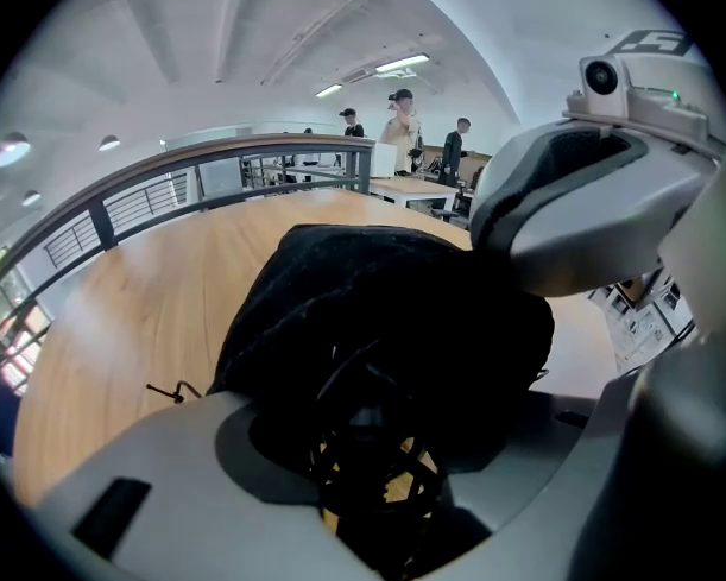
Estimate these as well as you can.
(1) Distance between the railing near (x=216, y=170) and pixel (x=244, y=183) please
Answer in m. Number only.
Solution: 1.02
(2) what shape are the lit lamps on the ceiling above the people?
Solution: they're long, thin strips.
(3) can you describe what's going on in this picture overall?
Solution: it's a wide fisheye view of a bright indoor room, with a dark, bunched-up soft item on a wooden table close to the camera and grey and white robot parts around it. behind a dark-framed railing, some people are standing near other tables, and a couple of them have headgear on.
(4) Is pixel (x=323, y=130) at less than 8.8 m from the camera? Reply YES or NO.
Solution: YES
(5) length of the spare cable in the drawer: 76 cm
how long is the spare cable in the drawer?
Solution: 76 cm
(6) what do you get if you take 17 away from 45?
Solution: it's 28
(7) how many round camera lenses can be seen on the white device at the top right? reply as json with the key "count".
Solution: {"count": 1}
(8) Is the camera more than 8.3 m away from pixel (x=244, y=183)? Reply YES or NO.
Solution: NO
